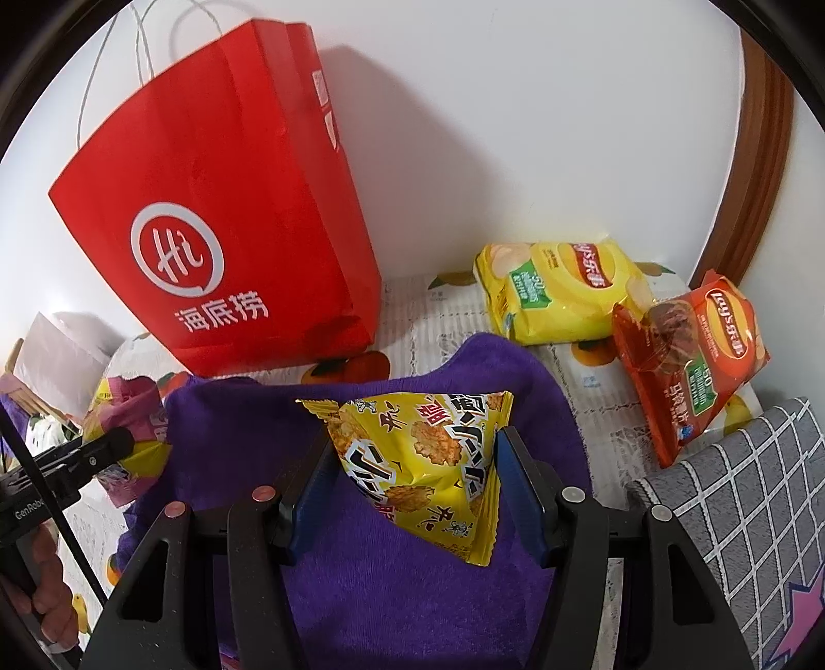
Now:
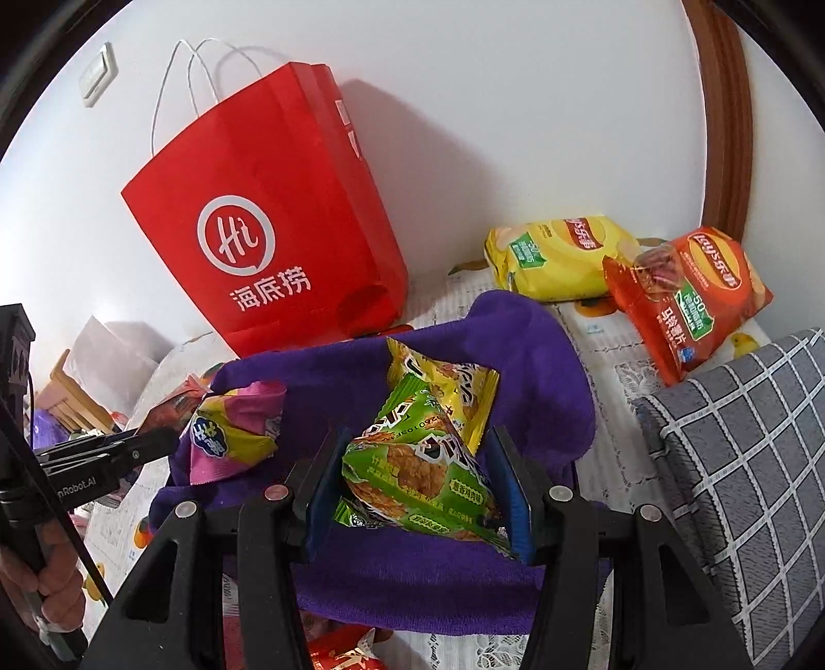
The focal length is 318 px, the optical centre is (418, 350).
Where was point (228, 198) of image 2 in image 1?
[165, 206]
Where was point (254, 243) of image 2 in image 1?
[198, 261]
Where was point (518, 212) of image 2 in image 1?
[518, 222]
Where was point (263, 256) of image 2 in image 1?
[210, 277]
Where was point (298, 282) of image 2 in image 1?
[253, 308]
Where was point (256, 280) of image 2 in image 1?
[203, 302]
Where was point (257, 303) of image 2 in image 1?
[206, 325]
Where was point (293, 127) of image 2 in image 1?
[248, 114]
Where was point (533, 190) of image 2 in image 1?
[539, 201]
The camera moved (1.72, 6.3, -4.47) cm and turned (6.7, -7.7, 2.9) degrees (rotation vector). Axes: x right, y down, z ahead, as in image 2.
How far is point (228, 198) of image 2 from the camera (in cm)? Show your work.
In image 1: (165, 206)
Lens distortion: too large to triangulate
Estimated depth ≈ 20.9 cm
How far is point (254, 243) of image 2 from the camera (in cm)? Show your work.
In image 1: (198, 261)
Lens distortion: too large to triangulate
Estimated depth ≈ 24.3 cm
